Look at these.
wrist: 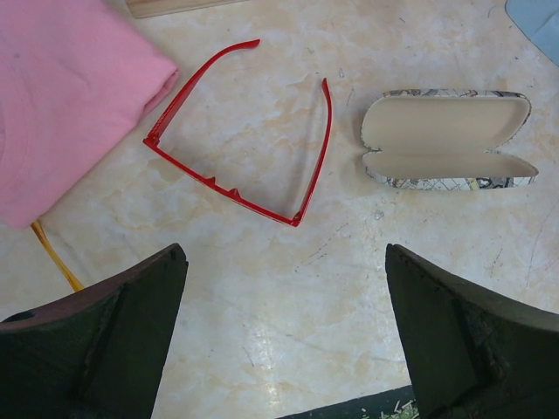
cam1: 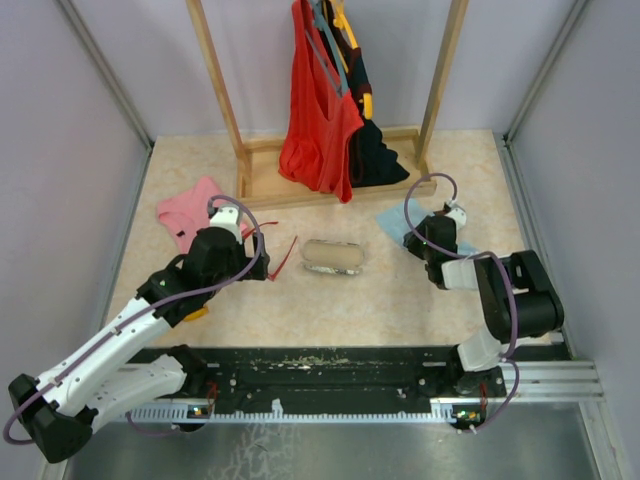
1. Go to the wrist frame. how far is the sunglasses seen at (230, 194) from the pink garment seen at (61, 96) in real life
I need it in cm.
16.7 cm
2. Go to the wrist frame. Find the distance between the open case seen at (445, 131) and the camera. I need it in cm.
33.7 cm
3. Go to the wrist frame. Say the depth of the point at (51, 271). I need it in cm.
29.4 cm
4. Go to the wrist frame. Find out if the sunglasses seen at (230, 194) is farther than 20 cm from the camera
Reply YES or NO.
YES
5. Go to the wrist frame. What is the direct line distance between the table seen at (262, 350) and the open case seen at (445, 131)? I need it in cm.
27.5 cm
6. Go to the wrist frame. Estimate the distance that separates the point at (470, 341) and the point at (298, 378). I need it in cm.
26.1 cm
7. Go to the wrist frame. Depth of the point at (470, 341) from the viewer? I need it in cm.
8.1 cm
